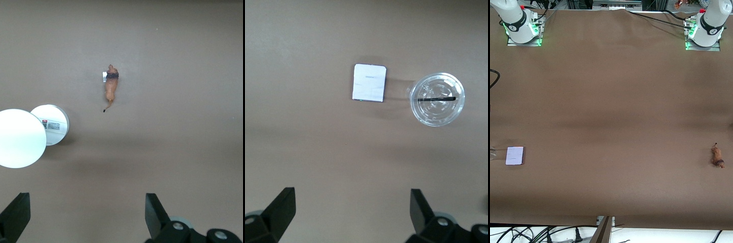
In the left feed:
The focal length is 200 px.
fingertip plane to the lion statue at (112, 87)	377 millimetres
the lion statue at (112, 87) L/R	right
